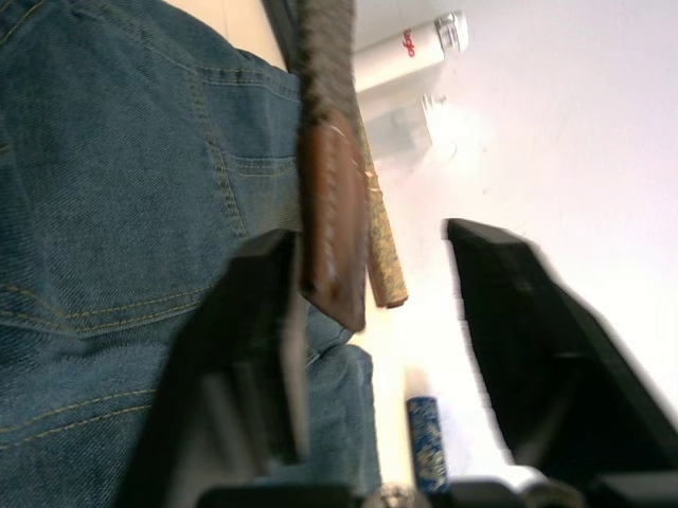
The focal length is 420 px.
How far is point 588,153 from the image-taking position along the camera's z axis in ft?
2.14

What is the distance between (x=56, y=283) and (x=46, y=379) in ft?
0.12

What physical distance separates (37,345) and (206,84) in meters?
0.22

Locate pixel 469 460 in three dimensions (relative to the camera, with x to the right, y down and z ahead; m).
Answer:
(0.197, 0.316, 0.616)

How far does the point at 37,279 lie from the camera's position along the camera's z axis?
145 mm

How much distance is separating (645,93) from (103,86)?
0.76 meters

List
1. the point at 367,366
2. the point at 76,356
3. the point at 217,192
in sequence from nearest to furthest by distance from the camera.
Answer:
the point at 76,356 → the point at 217,192 → the point at 367,366

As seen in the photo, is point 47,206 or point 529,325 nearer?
point 529,325

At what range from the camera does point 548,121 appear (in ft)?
2.22

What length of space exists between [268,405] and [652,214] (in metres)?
0.73

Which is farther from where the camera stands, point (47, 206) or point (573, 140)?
point (573, 140)

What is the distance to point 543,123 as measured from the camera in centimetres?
67.9

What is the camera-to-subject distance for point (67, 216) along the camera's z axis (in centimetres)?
16.8

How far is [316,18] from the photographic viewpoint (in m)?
0.11

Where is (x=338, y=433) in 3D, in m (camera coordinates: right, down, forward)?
(0.000, 0.131, 0.296)

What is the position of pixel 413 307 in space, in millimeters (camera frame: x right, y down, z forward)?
(124, 95, 686)

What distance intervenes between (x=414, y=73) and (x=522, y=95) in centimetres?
18.6

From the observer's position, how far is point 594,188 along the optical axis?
0.64 metres

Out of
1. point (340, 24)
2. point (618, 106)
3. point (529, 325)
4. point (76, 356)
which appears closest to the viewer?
point (529, 325)

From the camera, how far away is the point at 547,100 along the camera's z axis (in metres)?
0.68

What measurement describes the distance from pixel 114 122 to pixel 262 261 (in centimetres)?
17.5

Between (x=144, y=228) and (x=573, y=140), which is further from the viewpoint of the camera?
(x=573, y=140)

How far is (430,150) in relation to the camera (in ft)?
2.42
